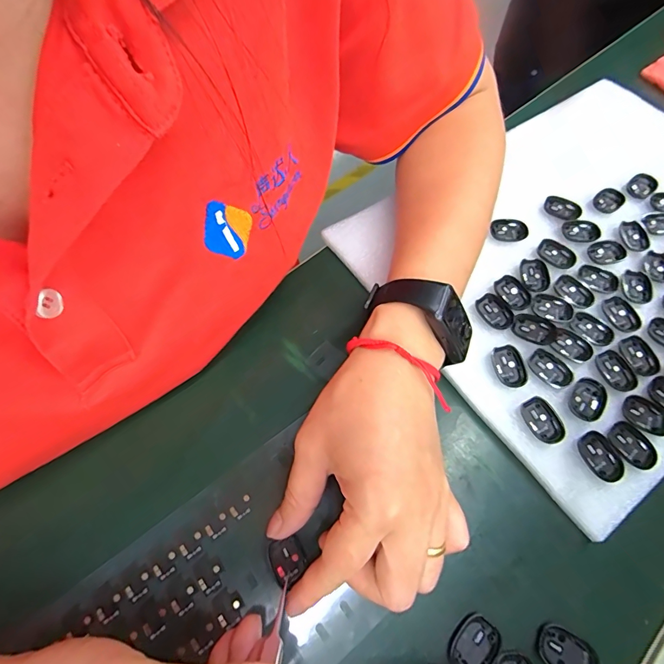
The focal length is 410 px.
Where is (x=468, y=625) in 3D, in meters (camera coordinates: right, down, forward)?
(0.071, 0.152, 0.211)

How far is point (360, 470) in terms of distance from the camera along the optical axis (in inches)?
7.02

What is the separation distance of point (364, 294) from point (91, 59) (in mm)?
206

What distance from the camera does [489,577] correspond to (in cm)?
22.2

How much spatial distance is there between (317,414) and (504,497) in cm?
12.6

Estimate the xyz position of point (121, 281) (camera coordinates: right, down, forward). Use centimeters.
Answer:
(-9.1, -2.2, 17.6)

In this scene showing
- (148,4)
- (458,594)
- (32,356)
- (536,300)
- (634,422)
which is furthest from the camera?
(536,300)

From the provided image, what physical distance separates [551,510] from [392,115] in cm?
25.2

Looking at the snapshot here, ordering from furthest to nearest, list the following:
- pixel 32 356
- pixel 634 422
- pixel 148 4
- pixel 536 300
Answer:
pixel 536 300
pixel 634 422
pixel 32 356
pixel 148 4

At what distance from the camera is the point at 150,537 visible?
22.5 centimetres

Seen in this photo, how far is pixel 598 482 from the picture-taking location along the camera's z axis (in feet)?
0.760

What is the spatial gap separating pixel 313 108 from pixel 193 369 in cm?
16.3

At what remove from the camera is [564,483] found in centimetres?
23.1

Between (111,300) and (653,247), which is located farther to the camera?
(653,247)

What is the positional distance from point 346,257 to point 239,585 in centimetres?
21.7

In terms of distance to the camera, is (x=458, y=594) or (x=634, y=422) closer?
(x=458, y=594)

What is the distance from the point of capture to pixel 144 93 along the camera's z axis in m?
0.130

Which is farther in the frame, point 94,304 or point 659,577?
point 659,577

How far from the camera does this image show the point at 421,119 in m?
0.255

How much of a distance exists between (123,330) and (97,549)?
13.1 centimetres

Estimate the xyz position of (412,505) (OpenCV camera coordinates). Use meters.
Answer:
(0.035, 0.076, 0.177)

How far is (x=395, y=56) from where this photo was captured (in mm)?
221

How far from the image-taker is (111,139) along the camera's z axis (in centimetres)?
13.0
